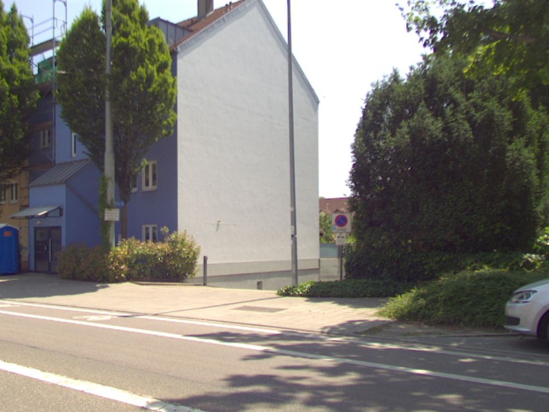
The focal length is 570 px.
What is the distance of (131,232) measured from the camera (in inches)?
981

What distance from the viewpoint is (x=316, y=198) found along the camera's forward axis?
108 feet

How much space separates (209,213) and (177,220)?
6.83 feet

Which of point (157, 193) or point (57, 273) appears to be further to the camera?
point (57, 273)

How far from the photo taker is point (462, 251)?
57.3 feet

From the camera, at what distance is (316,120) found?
109 feet

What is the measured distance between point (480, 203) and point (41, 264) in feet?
62.6

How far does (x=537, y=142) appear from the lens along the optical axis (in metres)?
16.1

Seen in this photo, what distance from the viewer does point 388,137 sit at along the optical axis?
15.7 meters

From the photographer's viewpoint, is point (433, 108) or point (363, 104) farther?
point (363, 104)

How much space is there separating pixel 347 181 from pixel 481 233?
12.1ft

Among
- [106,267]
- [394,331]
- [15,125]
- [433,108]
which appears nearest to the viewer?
[394,331]

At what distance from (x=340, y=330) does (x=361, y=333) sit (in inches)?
17.3

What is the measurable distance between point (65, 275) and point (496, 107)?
1553cm

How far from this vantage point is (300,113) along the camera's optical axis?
31925mm

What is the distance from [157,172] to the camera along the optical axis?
24.1 meters

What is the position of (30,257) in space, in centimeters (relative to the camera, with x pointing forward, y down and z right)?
(2506, 229, -1121)

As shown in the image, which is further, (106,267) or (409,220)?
(106,267)

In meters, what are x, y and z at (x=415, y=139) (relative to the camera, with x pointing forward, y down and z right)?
(15.40, -1.63, 3.54)

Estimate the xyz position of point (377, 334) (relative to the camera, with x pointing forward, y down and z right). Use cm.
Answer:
(1012, 215, 175)

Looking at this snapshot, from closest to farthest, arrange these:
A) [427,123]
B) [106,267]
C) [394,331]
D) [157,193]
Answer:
[394,331]
[427,123]
[106,267]
[157,193]

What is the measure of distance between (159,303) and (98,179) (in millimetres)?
12183

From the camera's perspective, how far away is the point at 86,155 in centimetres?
2234
